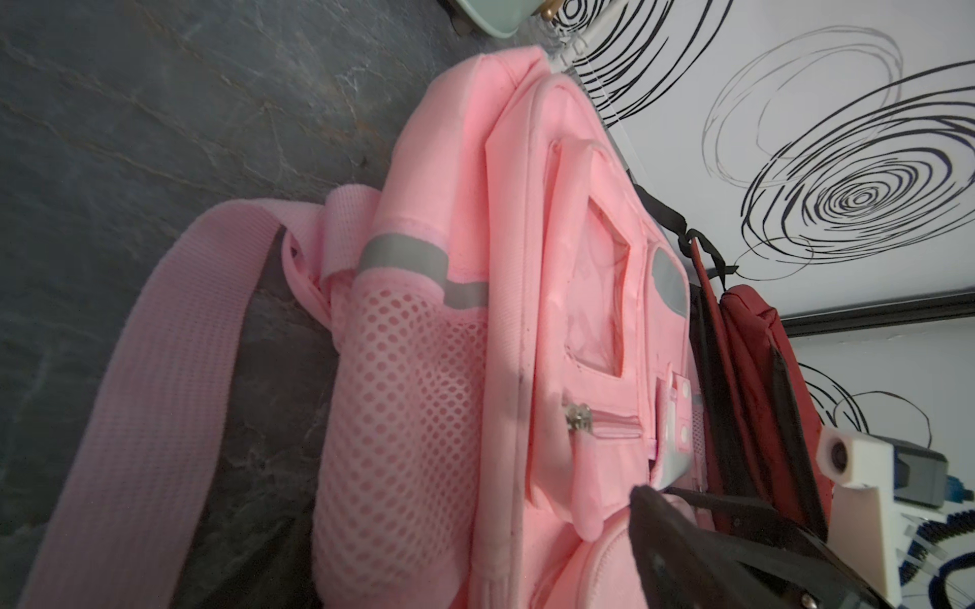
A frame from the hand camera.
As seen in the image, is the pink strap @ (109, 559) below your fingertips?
Yes.
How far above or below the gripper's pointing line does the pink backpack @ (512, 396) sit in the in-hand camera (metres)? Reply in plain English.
Nudge it 0.017 m up.
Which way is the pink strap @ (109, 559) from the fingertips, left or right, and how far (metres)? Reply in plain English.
0.087 m to the left, roughly.
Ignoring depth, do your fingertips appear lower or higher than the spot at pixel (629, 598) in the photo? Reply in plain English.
The fingertips are higher in the photo.
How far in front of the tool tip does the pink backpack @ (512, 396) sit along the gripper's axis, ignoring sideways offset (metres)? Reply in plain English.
It's 0.020 m.
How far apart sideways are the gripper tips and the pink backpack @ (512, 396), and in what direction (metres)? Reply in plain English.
Probably 0.009 m to the right.
